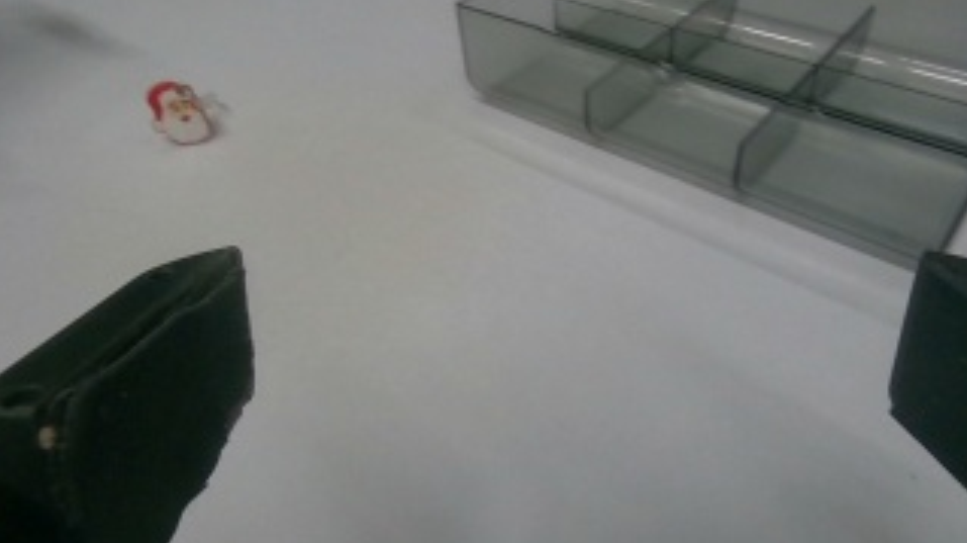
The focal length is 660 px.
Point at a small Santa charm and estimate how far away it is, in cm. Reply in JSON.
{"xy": [180, 122], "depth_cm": 27.1}
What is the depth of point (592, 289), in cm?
20.2
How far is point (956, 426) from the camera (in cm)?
7.9
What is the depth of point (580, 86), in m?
0.238
